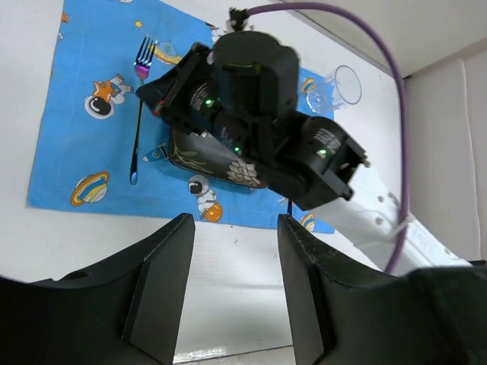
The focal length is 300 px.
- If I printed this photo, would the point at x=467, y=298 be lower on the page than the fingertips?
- yes
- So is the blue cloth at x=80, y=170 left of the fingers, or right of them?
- left
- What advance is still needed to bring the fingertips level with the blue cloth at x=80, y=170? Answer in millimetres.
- 184 mm
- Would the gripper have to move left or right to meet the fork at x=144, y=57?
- left
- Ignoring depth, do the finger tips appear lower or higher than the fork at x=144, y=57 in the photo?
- lower
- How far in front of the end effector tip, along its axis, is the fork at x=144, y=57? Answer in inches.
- 13.5 in
